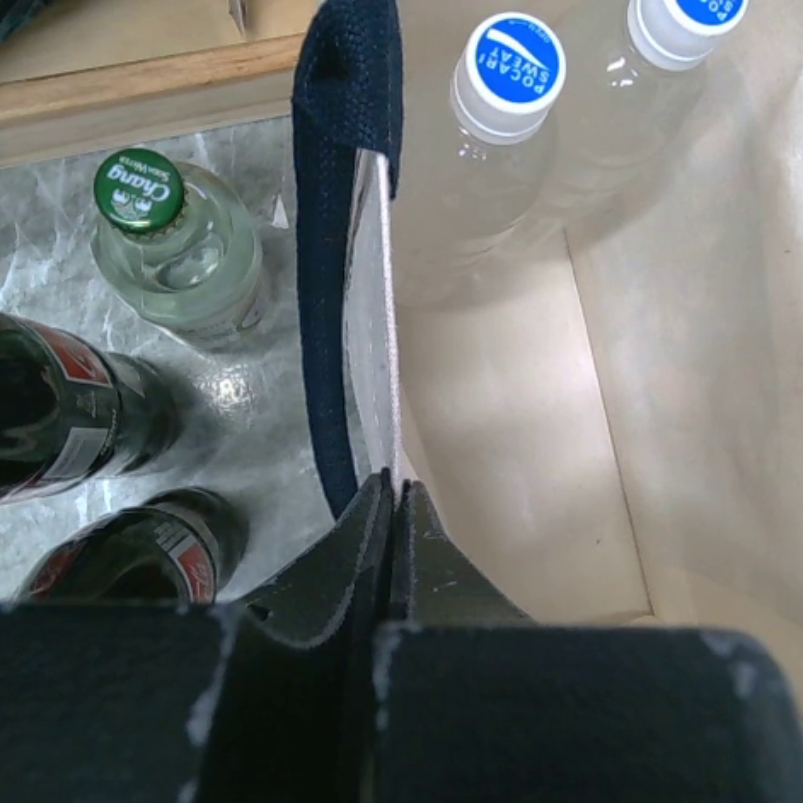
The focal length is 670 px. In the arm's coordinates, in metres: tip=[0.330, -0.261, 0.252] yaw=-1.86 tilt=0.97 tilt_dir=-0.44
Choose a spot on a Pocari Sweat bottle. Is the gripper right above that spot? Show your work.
Pocari Sweat bottle: pixel (481, 135)
Going straight down, the gripper lands at: (332, 471)
Gap right in the image ≈ 0.030 m
Gap up in the image ≈ 0.107 m
Image right, in the arm's axes = (cos(yaw), sin(yaw)) = (cos(-1.86), sin(-1.86)) = (-0.285, -0.958)
Image up, in the arm's axes = (-sin(yaw), cos(yaw)) = (0.958, -0.285)
Move = gap right * image right + gap up * image up = 0.030 * (-0.285, -0.958) + 0.107 * (0.958, -0.285) = (0.094, -0.059) m
New position = tip + move = (0.330, -0.261) + (0.094, -0.059) = (0.424, -0.320) m
Distance to move = sqrt(0.094^2 + (-0.059)^2) = 0.111 m
Lined up (within 0.02 m)? 0.111 >= 0.02, so no
